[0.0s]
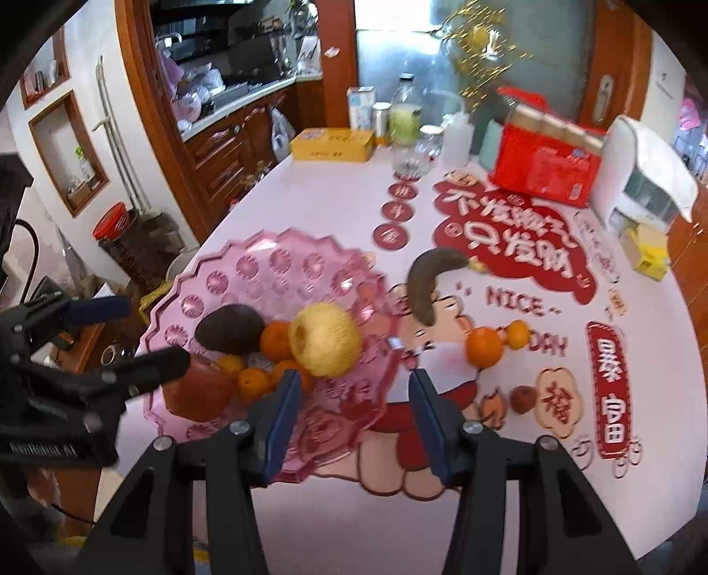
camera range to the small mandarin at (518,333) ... 27.0 centimetres.
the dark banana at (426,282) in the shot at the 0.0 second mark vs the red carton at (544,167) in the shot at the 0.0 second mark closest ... The dark banana.
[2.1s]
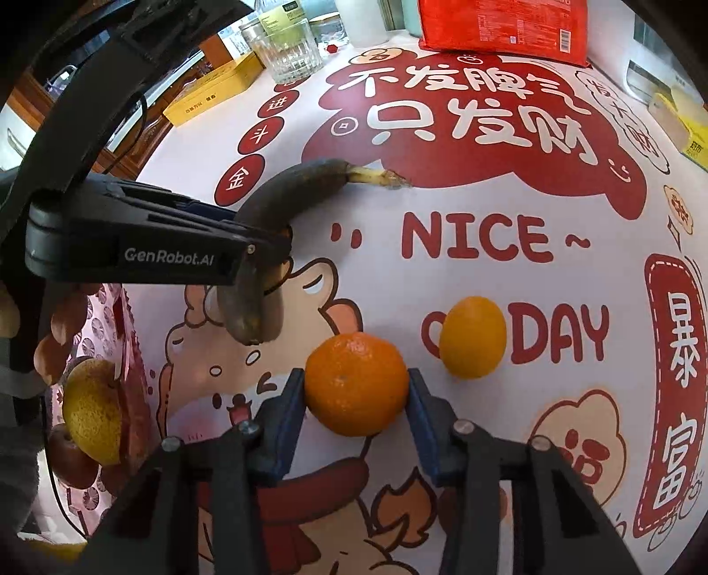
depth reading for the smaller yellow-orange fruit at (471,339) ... 10.2 centimetres.
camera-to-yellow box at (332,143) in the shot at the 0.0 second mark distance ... 52.1 centimetres.
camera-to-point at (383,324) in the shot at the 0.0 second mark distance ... 24.6 centimetres.
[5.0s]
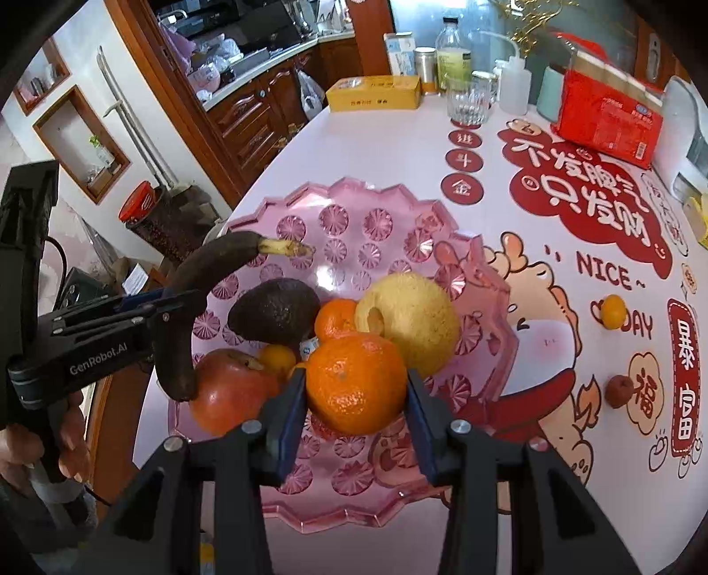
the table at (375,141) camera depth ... 37.5 centimetres.
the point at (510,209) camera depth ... 27.0 centimetres.
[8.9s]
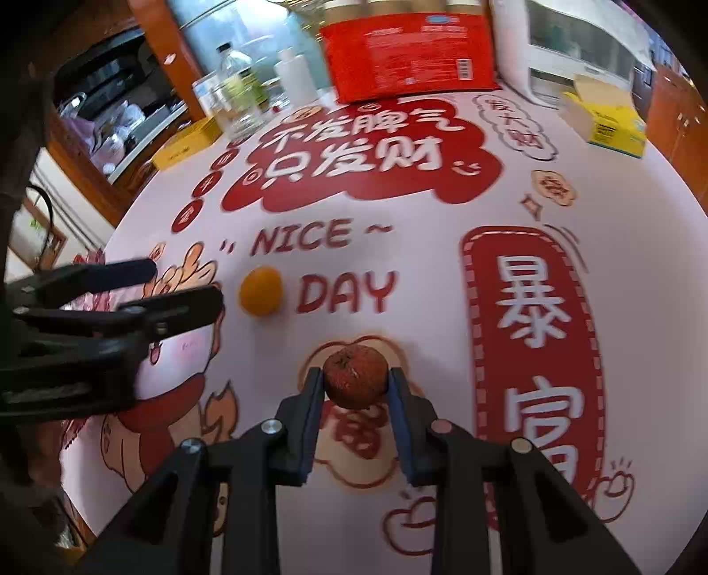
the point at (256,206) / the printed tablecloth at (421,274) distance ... 19.4 centimetres.
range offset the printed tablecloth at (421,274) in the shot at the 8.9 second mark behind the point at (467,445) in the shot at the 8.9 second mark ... 11.8 centimetres.
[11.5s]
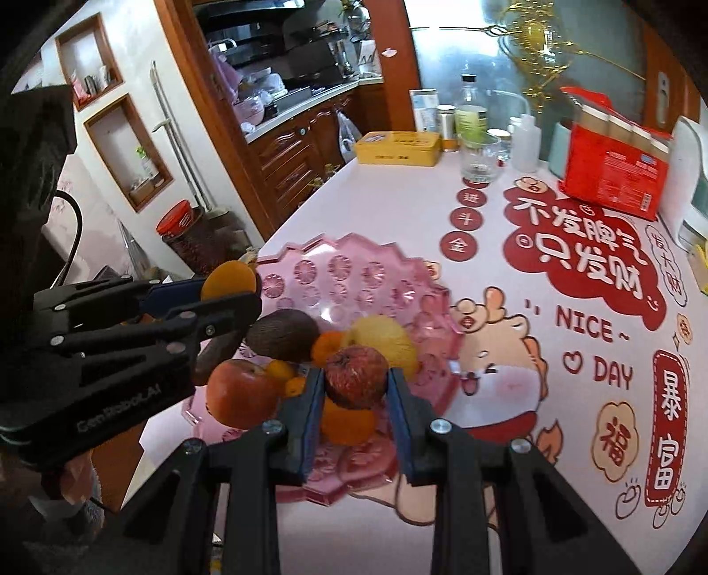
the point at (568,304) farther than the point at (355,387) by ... 15.4 centimetres.
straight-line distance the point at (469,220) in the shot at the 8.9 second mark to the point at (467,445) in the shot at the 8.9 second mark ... 17.9 centimetres.
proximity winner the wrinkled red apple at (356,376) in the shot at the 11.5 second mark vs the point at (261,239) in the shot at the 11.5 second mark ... The wrinkled red apple at (356,376) in the shot at the 11.5 second mark.
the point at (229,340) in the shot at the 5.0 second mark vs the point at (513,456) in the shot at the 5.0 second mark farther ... The point at (229,340) in the shot at the 5.0 second mark.
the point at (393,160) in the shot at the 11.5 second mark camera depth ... 53.1 centimetres.
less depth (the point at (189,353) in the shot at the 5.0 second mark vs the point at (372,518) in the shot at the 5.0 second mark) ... The point at (372,518) in the shot at the 5.0 second mark.
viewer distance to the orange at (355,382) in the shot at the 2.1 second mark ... 9.6 centimetres.
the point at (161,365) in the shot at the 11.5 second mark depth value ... 6.8 centimetres.
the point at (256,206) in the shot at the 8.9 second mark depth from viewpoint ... 26.5 centimetres.
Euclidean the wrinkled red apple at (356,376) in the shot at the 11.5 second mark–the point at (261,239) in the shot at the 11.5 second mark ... 140.5 centimetres.
